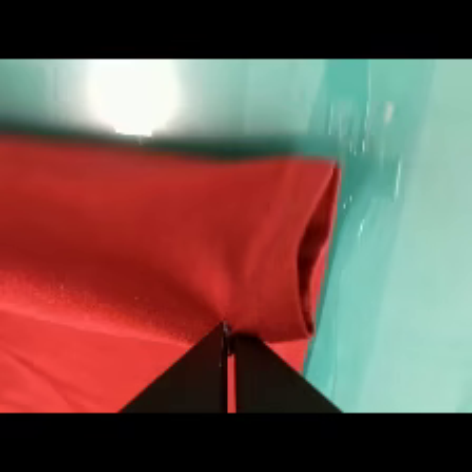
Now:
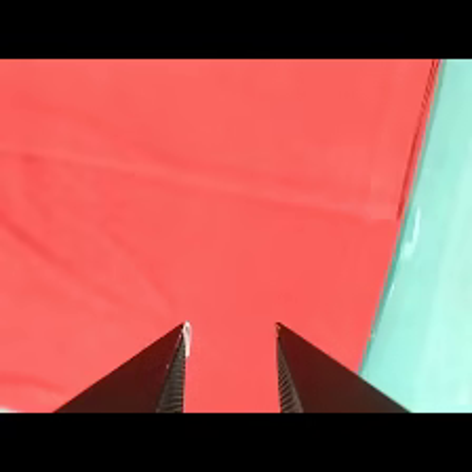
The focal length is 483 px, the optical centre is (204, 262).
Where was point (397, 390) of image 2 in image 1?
out of view
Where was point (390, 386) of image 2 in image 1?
out of view
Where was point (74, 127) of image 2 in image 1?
out of view
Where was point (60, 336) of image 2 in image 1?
out of view
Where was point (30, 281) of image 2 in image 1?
out of view
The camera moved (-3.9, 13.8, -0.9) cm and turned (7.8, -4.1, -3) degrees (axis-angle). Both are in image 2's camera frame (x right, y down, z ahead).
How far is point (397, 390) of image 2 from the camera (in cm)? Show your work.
Match in image 1: out of view, so can't triangulate
Depth by eye ≈ 33.8 cm
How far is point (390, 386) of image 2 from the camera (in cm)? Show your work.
Match in image 1: out of view, so can't triangulate
Depth by eye ≈ 33.8 cm
